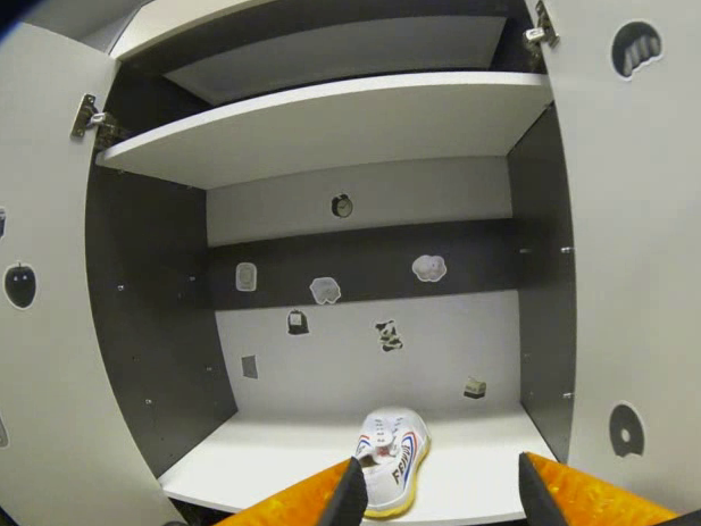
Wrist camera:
Question: Does point (x=398, y=520) appear deeper in the image than the white shoe located at (x=392, y=458)? True or false?
Answer: False.

Question: Please estimate how far point (x=224, y=203) lies from the white shoe located at (x=392, y=458). (in inches)
Answer: Around 21.8 inches.

Question: What is the depth value of point (x=640, y=168) in inches?
Answer: Roughly 5.6 inches.

Question: Quick one: depth of point (x=269, y=113) in inches?
Answer: 13.4 inches.

Question: Out of point (x=449, y=180) and point (x=557, y=397), which one is the farther away?
Answer: I'd go with point (x=449, y=180).

